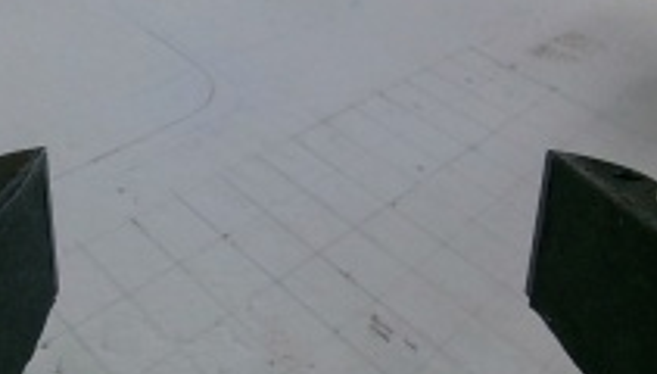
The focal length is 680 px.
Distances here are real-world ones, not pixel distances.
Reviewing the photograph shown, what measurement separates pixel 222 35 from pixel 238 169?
0.328 feet

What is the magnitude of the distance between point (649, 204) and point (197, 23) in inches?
10.72

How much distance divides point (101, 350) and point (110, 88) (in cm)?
12.8

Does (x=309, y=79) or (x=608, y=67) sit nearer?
(x=309, y=79)

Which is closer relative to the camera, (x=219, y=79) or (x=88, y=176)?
(x=88, y=176)

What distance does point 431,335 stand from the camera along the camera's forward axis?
209mm

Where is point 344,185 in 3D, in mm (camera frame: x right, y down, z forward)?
(5, -1, 253)

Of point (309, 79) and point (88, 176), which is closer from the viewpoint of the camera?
point (88, 176)

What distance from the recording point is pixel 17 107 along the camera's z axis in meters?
0.247

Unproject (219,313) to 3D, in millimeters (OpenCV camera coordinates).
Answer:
(-32, 37, 196)

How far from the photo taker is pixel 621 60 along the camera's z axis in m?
0.385

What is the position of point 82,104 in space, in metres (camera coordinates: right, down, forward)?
(-0.098, -0.033, 0.256)

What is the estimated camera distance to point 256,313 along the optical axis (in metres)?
0.199

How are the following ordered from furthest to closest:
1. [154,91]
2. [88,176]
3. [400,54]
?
[400,54] → [154,91] → [88,176]

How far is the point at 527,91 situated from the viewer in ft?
1.107

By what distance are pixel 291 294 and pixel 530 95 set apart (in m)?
0.184

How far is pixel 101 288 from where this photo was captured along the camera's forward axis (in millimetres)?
193

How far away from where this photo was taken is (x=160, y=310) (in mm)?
192

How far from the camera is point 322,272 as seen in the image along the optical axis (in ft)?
0.716

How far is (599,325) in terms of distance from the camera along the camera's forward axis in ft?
0.304

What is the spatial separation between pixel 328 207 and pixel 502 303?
64mm

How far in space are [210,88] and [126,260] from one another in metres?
0.104

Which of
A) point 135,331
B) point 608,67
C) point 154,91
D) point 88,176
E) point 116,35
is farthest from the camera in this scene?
point 608,67
